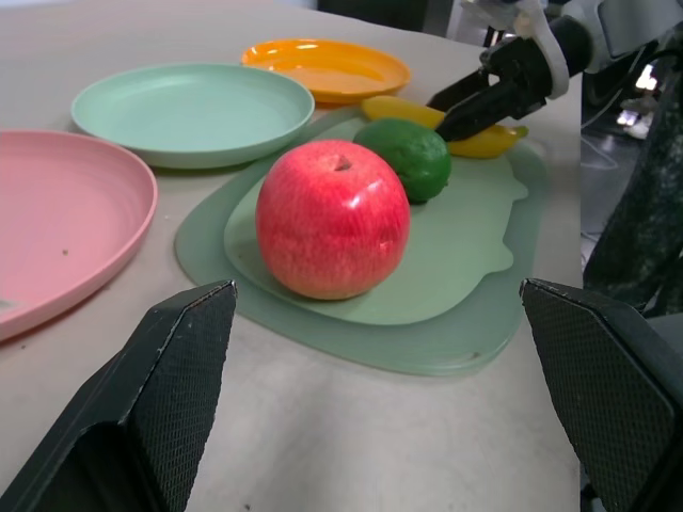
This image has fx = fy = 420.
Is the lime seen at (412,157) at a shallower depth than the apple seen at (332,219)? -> nope
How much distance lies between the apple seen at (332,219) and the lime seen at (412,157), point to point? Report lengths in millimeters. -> It comes to 113 millimeters.
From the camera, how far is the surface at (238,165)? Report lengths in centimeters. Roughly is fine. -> The camera is 31 centimeters from the surface at (238,165).
